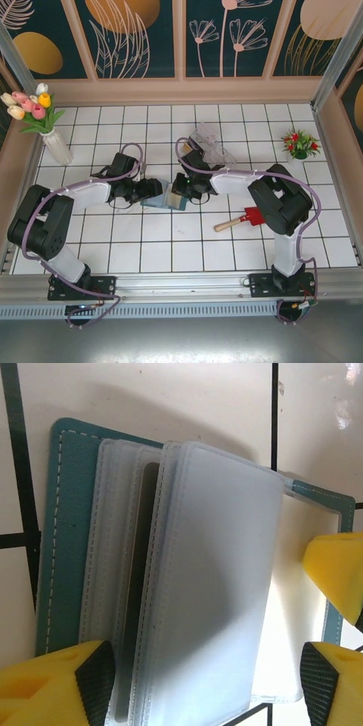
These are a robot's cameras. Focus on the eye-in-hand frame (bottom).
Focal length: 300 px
How much more must the gripper move forward for its fingers to be level with the dark strip near (136, 581)?
Something like 1.3 centimetres.
How far the fingers are from the frosted sleeves near (212, 582)?
My estimate: 2.3 centimetres.
What's the sideways correction so the jaws line up with the dark strip near (136, 581)?
Around 2.3 centimetres to the left.
